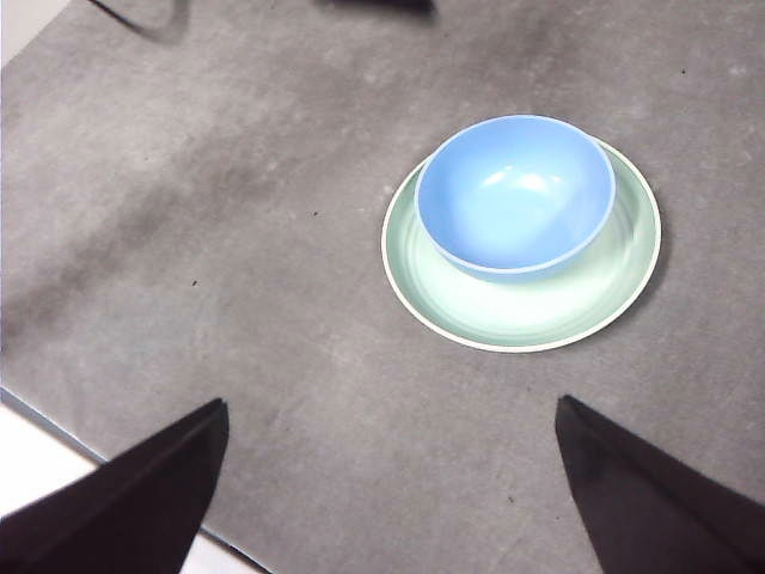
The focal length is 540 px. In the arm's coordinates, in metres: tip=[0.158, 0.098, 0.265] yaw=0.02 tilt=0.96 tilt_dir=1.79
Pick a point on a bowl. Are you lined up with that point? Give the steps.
Bowl: pixel (518, 196)
Going straight down, the gripper lands at: (501, 547)
Gap right in the picture ≈ 0.040 m
Gap up in the picture ≈ 0.255 m
Picture right, in the arm's axes = (cos(yaw), sin(yaw)) = (cos(0.02), sin(0.02)) = (1.000, 0.020)
Picture up, in the arm's axes = (-sin(yaw), cos(yaw)) = (-0.020, 1.000)
Move = gap right × picture right + gap up × picture up = 0.040 × (1.000, 0.020) + 0.255 × (-0.020, 1.000) = (0.035, 0.256) m
Target = tip + move = (0.158, 0.098) + (0.035, 0.256) = (0.193, 0.354) m
Length of the move = √(0.035² + 0.256²) = 0.258 m
Lined up (within 0.02 m)? 0.258 ≥ 0.02, so no
